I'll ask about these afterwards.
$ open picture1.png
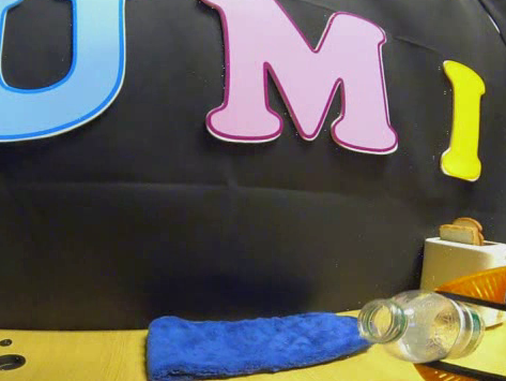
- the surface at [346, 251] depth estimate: 56.5 cm
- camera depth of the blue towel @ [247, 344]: 43.9 cm
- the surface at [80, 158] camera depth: 39.2 cm
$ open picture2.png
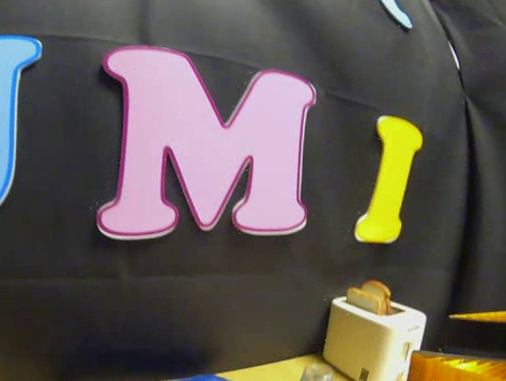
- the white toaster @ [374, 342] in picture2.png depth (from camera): 54.9 cm
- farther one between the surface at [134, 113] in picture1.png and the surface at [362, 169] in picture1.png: the surface at [362, 169] in picture1.png
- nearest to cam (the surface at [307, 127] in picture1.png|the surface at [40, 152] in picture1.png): the surface at [40, 152] in picture1.png
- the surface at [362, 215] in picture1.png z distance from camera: 56.2 cm
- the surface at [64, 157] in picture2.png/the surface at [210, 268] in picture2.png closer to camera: the surface at [64, 157] in picture2.png
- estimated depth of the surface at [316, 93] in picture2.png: 58.2 cm
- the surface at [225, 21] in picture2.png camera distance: 50.8 cm
